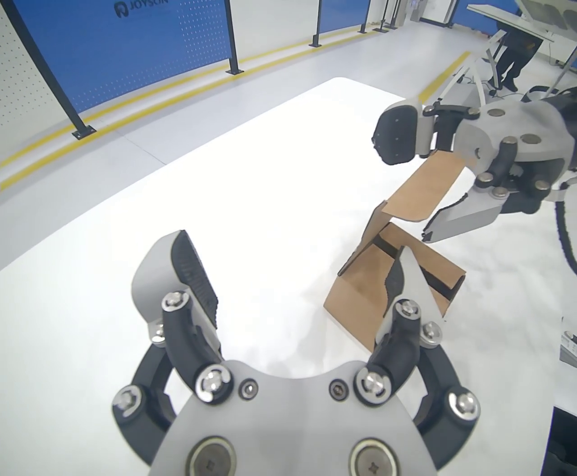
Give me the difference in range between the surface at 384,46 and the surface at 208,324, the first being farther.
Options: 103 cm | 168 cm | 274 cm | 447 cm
274 cm
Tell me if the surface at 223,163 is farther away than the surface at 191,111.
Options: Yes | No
No
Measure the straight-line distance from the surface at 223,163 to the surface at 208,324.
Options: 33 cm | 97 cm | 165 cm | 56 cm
33 cm
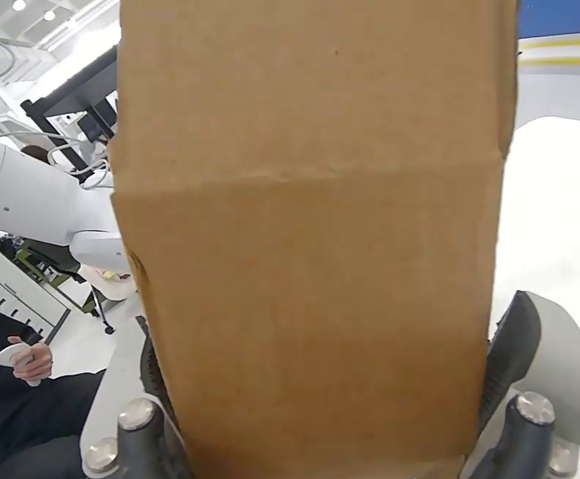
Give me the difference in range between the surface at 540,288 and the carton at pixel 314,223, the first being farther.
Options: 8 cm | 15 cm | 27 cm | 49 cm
27 cm
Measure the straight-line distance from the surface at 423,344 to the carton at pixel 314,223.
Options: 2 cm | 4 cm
4 cm
